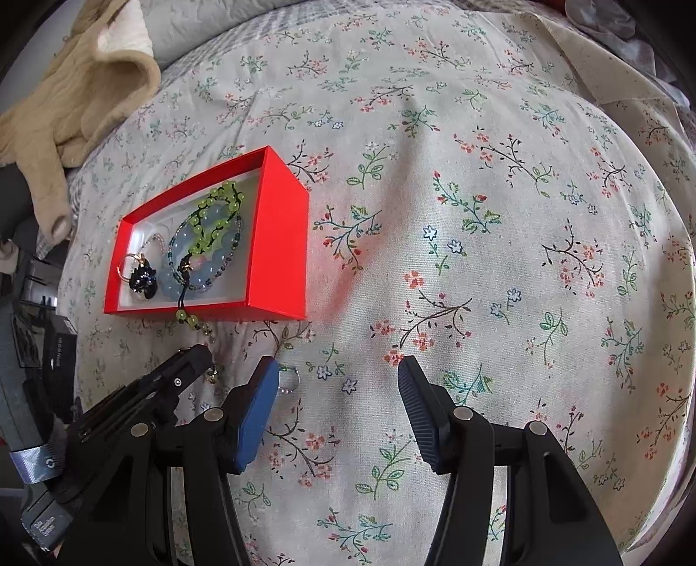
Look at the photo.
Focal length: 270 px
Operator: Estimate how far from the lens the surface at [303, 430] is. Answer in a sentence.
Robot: Seen from the camera, the surface at [303, 430] lies at a depth of 15 cm.
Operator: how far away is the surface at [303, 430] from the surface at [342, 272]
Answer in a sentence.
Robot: The distance of the surface at [342, 272] from the surface at [303, 430] is about 10 cm.
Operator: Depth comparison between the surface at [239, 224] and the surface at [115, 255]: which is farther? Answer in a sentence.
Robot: As for the surface at [239, 224] and the surface at [115, 255], the farther away is the surface at [115, 255].
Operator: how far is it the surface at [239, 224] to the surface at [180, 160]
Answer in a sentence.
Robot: The vector from the surface at [239, 224] to the surface at [180, 160] has a length of 24 cm.
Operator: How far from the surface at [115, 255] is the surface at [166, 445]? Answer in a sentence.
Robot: The actual distance between the surface at [166, 445] and the surface at [115, 255] is close to 21 cm.
